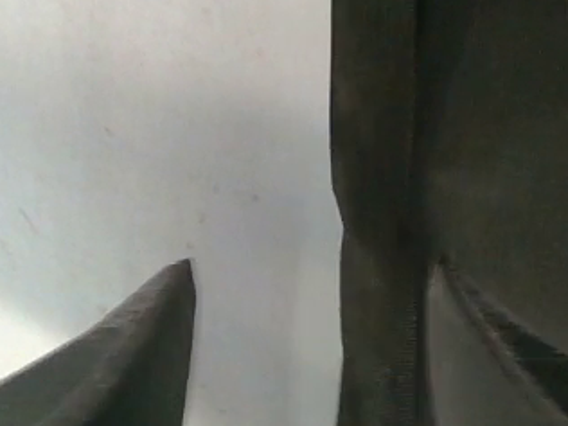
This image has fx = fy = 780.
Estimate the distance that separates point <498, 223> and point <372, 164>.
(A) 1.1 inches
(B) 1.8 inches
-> B
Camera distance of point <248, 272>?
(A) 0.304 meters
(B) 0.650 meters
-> A
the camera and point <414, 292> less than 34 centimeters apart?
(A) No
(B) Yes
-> B
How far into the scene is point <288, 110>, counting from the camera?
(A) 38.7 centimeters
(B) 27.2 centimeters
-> B
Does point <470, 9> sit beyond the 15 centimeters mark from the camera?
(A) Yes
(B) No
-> A
